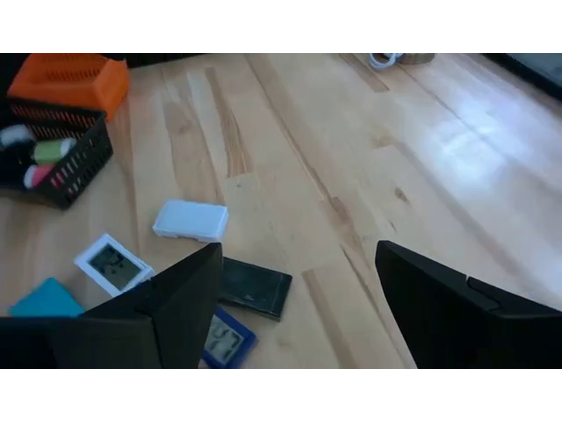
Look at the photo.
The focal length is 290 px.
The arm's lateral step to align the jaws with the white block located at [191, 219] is 9 centimeters left.
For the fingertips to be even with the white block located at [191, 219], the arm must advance 15 centimeters.
